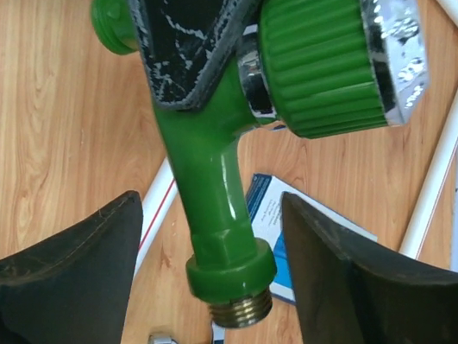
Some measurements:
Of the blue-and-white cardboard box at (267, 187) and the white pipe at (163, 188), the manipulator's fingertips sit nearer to the white pipe.
